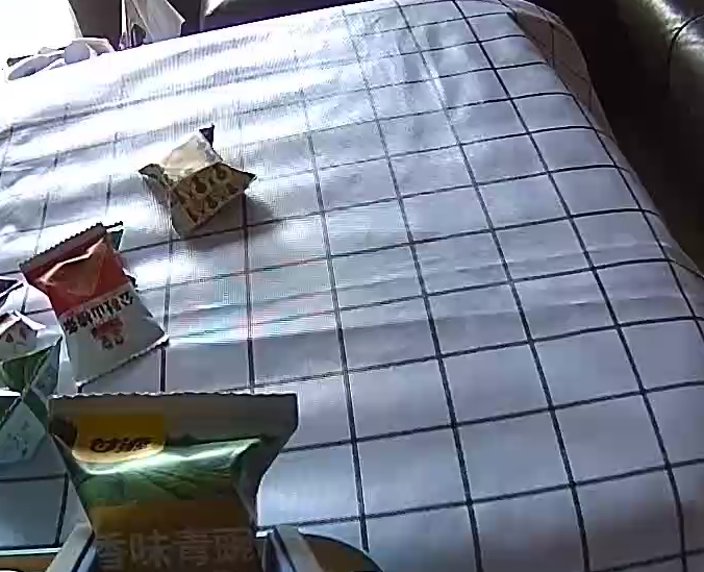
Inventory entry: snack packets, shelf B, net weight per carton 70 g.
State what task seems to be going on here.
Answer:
A gripper seems to be picking up or moving small snack packets on a table.
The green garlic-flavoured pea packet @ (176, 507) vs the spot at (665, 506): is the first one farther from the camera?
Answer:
no
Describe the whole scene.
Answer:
Several small wrapped packets lie on the left side of a table covered with a pale, grid-lined cloth. A green and yellow packet is at the gripper in the foreground, and bright light falls across the far left of the table. The area beyond the table's right edge is dark.
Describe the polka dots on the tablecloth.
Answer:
The tablecloth has no polka dots; it has a grid of dark lines on a pale background.
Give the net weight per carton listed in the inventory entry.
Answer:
70 g
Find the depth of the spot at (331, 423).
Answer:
Maybe 12.3 inches.
